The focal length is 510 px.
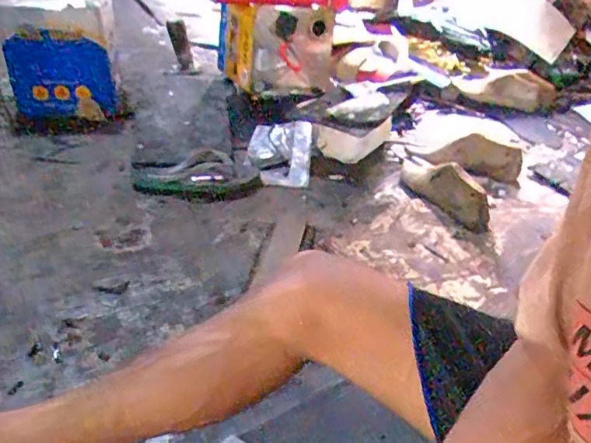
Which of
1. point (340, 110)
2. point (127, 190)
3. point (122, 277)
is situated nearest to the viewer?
point (122, 277)

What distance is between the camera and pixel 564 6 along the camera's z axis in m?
1.399

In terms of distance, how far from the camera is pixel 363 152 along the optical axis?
1.130m

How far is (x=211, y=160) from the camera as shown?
0.999m

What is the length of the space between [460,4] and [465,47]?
0.207m

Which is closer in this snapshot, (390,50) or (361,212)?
(361,212)

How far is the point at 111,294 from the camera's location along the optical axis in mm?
761

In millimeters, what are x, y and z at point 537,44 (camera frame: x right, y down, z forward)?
(657, -480, 1396)

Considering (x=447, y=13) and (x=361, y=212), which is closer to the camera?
(x=361, y=212)

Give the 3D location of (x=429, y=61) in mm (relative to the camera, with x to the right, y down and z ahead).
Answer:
(379, -453, 1453)

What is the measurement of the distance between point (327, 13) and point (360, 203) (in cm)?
69.6

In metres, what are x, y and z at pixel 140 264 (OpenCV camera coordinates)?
(-0.250, 0.069, 0.828)

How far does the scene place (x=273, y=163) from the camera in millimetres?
1127

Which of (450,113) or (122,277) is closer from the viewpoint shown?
(122,277)

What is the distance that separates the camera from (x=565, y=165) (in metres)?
1.113

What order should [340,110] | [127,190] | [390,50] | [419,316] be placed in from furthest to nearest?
[390,50] → [340,110] → [127,190] → [419,316]

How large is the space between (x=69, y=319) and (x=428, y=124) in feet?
3.162

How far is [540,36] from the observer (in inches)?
55.54

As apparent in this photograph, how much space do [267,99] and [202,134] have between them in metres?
0.193

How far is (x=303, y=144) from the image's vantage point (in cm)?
120.3

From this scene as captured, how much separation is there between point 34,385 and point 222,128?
2.681ft

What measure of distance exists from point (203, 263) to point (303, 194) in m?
0.262

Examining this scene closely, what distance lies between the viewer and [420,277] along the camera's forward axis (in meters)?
0.834
